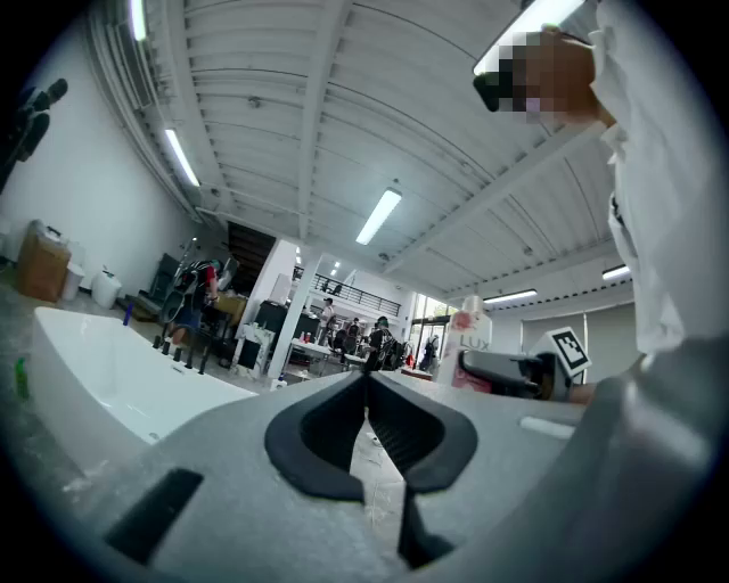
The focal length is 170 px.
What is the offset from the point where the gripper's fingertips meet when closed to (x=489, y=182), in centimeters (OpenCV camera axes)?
(132.6, -118.8, 133.7)

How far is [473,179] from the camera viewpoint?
4.887 feet

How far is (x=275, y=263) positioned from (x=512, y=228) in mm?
4533

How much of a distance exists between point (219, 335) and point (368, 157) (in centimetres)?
385.8

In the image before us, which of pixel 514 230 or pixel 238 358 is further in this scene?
pixel 238 358

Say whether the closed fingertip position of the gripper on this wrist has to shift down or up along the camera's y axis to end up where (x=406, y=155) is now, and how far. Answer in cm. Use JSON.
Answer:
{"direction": "up", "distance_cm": 142.1}

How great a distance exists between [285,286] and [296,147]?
141.00 inches

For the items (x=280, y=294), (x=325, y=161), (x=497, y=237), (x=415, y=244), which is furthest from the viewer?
(x=280, y=294)

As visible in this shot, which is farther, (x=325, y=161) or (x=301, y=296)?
(x=301, y=296)

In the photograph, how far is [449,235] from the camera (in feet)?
8.035

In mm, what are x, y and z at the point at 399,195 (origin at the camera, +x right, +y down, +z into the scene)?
(358, -979, 1673)

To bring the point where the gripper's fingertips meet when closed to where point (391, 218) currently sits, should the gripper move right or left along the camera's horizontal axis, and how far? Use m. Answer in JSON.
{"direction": "right", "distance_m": 0.384}

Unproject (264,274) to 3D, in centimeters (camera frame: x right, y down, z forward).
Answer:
(-211.8, -27.0, 332.6)

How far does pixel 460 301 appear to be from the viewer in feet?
14.747

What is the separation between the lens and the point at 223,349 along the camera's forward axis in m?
2.511

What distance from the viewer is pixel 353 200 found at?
2.350m

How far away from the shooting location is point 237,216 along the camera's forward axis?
3055mm

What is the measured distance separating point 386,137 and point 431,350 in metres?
5.232

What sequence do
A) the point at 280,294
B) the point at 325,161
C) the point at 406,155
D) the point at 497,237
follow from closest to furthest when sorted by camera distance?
the point at 406,155, the point at 325,161, the point at 497,237, the point at 280,294

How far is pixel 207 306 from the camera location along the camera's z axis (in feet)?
7.255

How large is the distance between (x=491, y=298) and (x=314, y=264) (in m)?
3.966

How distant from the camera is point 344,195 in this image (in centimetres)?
228.1

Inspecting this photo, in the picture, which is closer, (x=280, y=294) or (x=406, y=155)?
(x=406, y=155)

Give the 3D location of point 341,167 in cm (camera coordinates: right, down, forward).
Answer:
(-29.5, -146.7, 184.5)

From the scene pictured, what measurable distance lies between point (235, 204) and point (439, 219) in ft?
12.990

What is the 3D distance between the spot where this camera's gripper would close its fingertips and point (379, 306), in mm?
5437

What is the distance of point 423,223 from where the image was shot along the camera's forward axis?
2.402 metres
